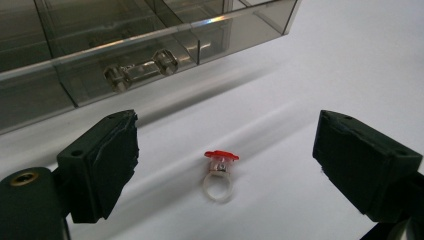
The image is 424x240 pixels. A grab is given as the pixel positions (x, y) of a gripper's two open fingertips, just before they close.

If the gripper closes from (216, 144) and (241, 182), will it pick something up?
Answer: Yes

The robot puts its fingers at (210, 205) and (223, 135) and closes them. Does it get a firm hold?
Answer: Yes

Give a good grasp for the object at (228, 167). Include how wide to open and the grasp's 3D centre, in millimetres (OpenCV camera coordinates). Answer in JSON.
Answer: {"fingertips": [[213, 190], [223, 146]], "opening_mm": 35, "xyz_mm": [5, 34, 160]}

